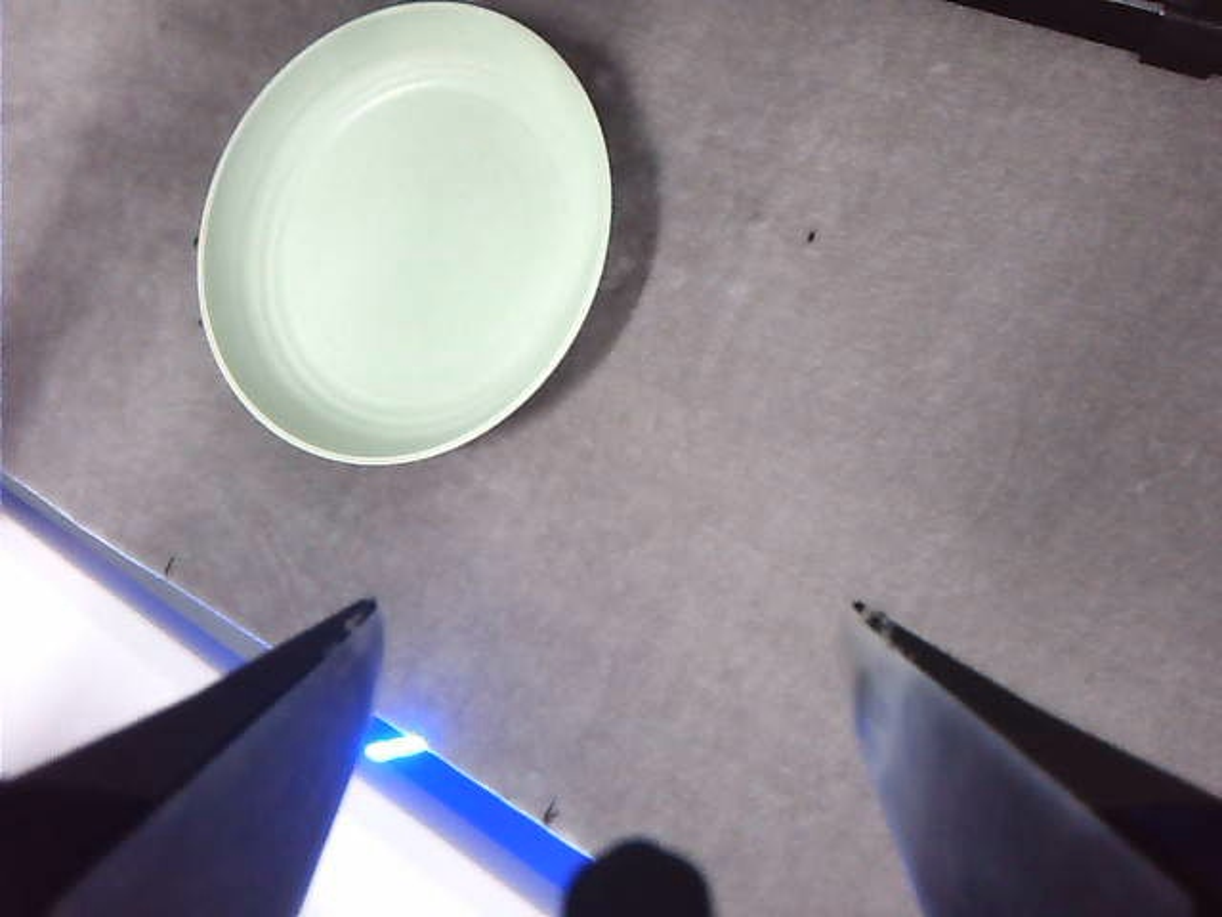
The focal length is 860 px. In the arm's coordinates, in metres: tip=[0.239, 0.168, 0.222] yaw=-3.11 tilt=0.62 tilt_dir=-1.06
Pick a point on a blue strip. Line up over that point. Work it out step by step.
Blue strip: at (455, 791)
Spot straight below the gripper: (798, 628)
Error right in the picture ~ -0.142 m
Error up in the picture ~ -0.070 m
Picture right, in the arm's axes = (cos(yaw), sin(yaw)) = (cos(-3.11), sin(-3.11)) = (-1.000, -0.032)
Picture up, in the arm's axes = (-sin(yaw), cos(yaw)) = (0.032, -1.000)
Move = error right * picture right + error up * picture up = -0.142 * (-1.000, -0.032) + (-0.070) * (0.032, -1.000) = (0.140, 0.075) m
New position = tip + move = (0.239, 0.168) + (0.140, 0.075) = (0.379, 0.243) m
Distance to move = sqrt(0.140**2 + 0.075**2) = 0.159 m
Already lined up (within 0.02 m)? 0.159 >= 0.02, so no
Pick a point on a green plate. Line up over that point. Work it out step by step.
Green plate: at (405, 230)
Spot straight below the gripper: (798, 628)
Error right in the picture ~ -0.170 m
Error up in the picture ~ 0.173 m
Picture right, in the arm's axes = (cos(yaw), sin(yaw)) = (cos(-3.11), sin(-3.11)) = (-1.000, -0.032)
Picture up, in the arm's axes = (-sin(yaw), cos(yaw)) = (0.032, -1.000)
Move = error right * picture right + error up * picture up = -0.170 * (-1.000, -0.032) + 0.173 * (0.032, -1.000) = (0.176, -0.168) m
New position = tip + move = (0.239, 0.168) + (0.176, -0.168) = (0.415, 0.000) m
Distance to move = sqrt(0.176**2 + (-0.168)**2) = 0.243 m
Already lined up (within 0.02 m)? 0.243 >= 0.02, so no
